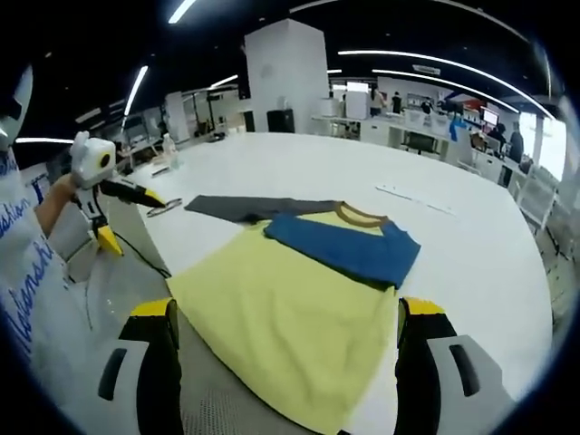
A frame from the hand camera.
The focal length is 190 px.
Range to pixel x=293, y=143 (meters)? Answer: 1.093 m, roughly.
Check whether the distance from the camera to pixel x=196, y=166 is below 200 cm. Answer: yep
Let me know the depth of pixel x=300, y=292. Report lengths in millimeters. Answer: Looks like 289 mm.
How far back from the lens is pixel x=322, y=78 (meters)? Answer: That's 2.668 m.
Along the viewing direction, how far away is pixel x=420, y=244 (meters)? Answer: About 0.341 m.
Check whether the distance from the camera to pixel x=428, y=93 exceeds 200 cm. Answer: yep
